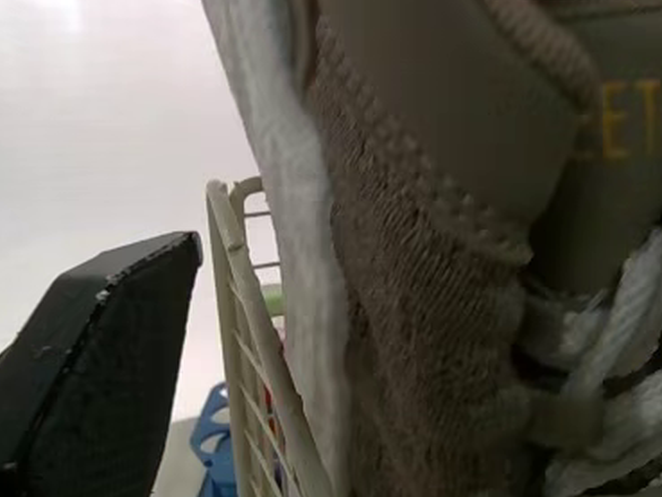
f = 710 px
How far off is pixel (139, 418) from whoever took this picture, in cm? 8.2
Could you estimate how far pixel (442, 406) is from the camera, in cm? 9.4
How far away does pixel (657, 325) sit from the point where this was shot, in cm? 9.4
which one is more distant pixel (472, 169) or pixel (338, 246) pixel (338, 246)
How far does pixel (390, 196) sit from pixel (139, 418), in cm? 3.8
